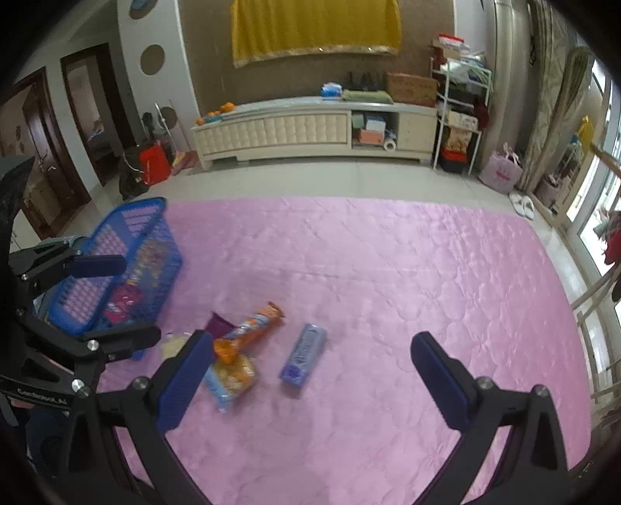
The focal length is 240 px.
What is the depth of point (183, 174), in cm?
161.7
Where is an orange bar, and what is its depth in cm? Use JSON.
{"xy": [254, 324], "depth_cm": 27.7}
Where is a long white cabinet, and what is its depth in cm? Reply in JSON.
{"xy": [311, 128], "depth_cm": 132.6}
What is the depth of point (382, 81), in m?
1.24
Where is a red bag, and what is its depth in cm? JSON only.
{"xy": [153, 166], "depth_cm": 149.7}
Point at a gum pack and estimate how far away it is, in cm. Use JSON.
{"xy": [303, 355], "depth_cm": 26.1}
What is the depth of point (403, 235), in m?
0.40
